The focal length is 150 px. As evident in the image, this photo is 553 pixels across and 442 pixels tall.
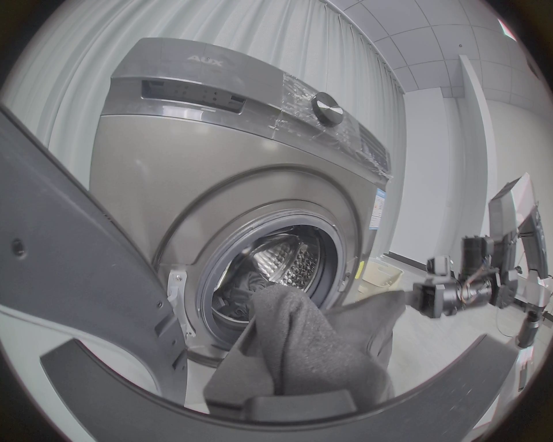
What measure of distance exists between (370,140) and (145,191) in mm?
419

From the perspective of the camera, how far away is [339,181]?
0.25 m

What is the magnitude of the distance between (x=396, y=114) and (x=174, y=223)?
266.3 centimetres

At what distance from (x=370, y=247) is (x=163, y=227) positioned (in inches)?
18.48

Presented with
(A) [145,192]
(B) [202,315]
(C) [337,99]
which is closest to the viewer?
(A) [145,192]

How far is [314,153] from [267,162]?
79 millimetres

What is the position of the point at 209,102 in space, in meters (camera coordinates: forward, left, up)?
(0.131, 0.074, 0.133)

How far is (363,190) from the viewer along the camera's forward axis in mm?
297

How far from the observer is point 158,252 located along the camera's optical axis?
147 millimetres

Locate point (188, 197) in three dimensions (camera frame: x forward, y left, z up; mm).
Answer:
(150, 96, 26)

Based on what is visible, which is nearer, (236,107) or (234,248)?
(236,107)

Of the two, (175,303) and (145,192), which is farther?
(175,303)

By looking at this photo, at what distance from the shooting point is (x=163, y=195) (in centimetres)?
13.6

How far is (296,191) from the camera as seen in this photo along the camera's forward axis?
0.736ft

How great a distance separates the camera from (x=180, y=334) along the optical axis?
0.14m

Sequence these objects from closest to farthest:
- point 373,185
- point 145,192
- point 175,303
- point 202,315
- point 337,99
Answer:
1. point 145,192
2. point 175,303
3. point 202,315
4. point 373,185
5. point 337,99

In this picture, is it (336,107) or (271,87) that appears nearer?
(271,87)

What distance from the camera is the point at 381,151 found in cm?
31.4

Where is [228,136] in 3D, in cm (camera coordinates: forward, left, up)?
(15.2, 5.3, 9.6)

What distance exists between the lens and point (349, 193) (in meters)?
0.28

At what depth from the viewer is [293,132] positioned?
0.605 feet

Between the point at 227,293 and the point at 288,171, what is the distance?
1.515 feet

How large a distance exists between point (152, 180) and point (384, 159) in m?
0.47
